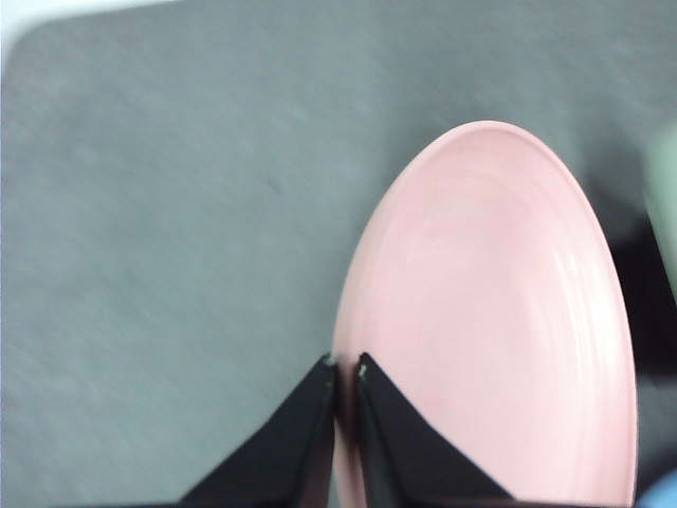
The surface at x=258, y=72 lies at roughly 21.3 inches from the camera.
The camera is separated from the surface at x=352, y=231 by 17.9 inches.
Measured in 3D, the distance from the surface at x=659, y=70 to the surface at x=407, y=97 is 9.9 inches.
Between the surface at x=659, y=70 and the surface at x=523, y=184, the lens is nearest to the surface at x=523, y=184.
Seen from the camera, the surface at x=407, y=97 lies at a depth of 19.9 inches.
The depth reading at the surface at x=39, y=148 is 21.0 inches.
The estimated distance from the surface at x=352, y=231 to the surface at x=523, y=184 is 10.1 inches.
